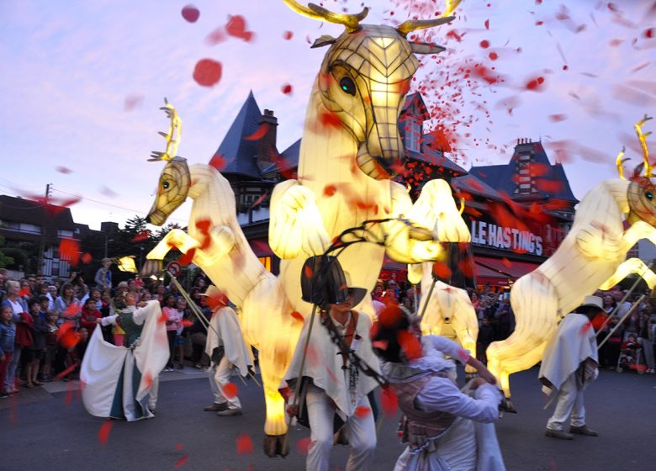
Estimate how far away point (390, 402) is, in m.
3.48
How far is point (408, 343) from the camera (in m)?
2.74
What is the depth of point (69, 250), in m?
5.50
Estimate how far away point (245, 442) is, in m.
5.87
